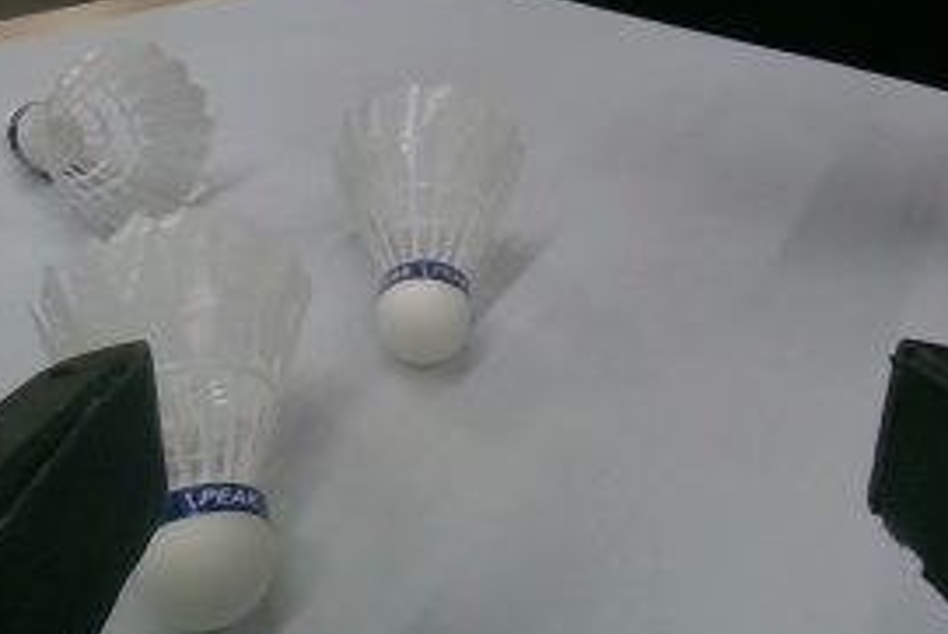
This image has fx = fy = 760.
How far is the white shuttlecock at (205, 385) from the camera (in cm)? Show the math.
Actual span ≈ 7.8 cm
Opposite edges: (136, 215), (275, 556)
Apparent span = √((275 - 136)² + (556 - 215)²) = 368 px
Depth = focal length · actual span / apparent span = 760 · 7.8 / 368 = 16.1 cm
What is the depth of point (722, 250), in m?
0.28
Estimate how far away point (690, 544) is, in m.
0.17
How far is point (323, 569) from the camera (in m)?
0.17
